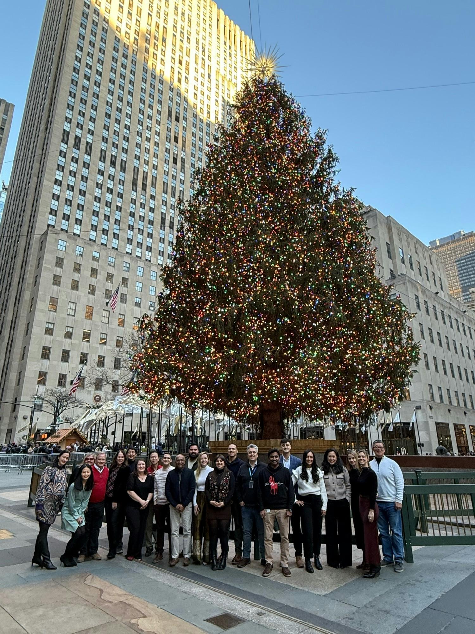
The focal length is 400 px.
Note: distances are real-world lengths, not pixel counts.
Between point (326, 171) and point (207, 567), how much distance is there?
16.5 m

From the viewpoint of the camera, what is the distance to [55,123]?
221ft

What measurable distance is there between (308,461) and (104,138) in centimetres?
7913

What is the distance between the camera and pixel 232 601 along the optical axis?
524cm

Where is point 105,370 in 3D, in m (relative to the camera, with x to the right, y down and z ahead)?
(-20.06, 8.15, 61.03)

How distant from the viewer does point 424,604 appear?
16.3 feet

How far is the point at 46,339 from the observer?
56031 mm

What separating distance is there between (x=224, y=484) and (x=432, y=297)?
146 feet

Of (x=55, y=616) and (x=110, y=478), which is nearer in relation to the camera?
(x=55, y=616)

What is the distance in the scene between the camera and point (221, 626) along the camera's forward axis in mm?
4453

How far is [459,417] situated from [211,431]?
95.8 feet

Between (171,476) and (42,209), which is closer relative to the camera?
(171,476)

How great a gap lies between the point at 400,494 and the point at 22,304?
2432 inches

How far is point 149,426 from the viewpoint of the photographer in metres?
18.6

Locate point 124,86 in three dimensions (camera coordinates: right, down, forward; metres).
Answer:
(-22.25, -45.39, 79.25)

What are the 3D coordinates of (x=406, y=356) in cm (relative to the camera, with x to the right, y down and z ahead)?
(678, 160, 1617)

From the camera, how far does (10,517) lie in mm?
11062

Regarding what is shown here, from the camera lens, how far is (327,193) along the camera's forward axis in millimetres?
17953

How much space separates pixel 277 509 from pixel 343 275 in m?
10.6

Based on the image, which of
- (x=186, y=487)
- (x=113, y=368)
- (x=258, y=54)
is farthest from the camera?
(x=113, y=368)

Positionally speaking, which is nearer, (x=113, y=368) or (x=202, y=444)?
(x=202, y=444)

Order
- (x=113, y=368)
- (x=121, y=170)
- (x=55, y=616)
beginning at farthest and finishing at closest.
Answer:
(x=121, y=170) > (x=113, y=368) > (x=55, y=616)

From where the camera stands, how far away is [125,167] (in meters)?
75.1
